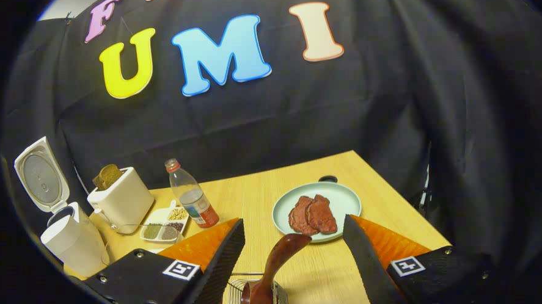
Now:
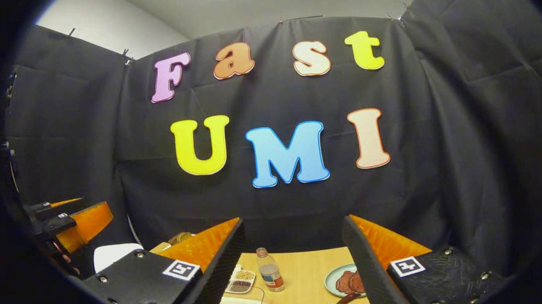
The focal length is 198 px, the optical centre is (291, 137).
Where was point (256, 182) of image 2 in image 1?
[186, 90]
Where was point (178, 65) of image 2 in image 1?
[111, 3]
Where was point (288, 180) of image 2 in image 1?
[222, 81]
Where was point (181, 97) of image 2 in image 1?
[111, 28]
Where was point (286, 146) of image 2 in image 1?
[218, 43]
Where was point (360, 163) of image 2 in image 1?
[307, 55]
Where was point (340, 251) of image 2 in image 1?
[294, 170]
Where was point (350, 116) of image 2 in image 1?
[292, 9]
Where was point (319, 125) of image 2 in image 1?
[256, 18]
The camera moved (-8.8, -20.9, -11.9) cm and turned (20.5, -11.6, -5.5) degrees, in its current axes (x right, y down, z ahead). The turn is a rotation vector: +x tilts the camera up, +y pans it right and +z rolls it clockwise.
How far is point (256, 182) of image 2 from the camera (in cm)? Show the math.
Same point in image 1: (186, 90)
Lens distortion: too large to triangulate
Depth ≈ 89.5 cm
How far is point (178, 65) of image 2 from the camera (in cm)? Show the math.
Same point in image 1: (111, 3)
Lens distortion: too large to triangulate
Depth ≈ 100.1 cm
